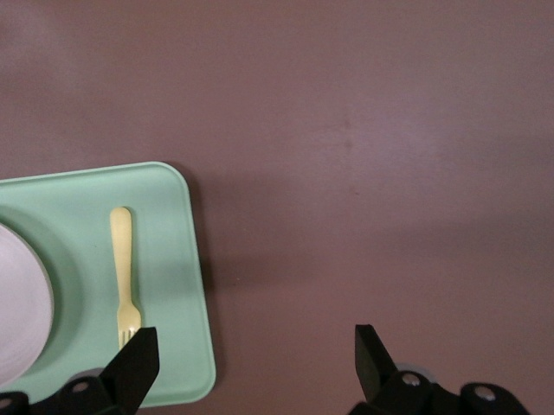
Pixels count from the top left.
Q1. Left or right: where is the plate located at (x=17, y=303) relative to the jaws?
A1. left

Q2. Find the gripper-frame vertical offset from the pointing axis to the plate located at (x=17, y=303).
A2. down: 0.065 m

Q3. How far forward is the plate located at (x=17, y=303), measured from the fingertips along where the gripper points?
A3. about 0.193 m

